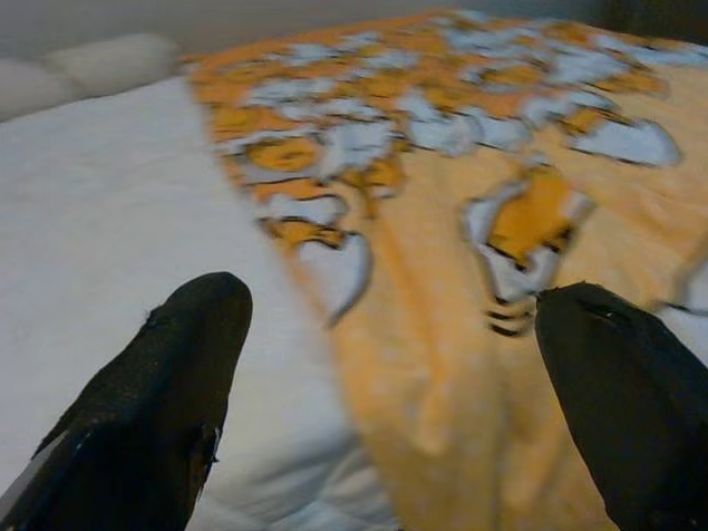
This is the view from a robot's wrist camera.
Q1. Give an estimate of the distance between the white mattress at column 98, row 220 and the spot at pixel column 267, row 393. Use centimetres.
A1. 39.5

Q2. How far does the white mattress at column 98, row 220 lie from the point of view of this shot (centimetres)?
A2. 59.0

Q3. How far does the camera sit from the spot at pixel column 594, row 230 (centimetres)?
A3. 39.3

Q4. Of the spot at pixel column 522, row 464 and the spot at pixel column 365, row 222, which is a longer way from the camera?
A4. spot at pixel column 365, row 222

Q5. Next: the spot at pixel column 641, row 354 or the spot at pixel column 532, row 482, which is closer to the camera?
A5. spot at pixel column 641, row 354

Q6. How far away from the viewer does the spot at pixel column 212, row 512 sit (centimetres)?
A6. 30.1

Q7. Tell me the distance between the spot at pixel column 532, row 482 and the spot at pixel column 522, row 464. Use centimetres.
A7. 1.5

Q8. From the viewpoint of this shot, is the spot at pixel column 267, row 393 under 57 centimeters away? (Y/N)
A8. Y

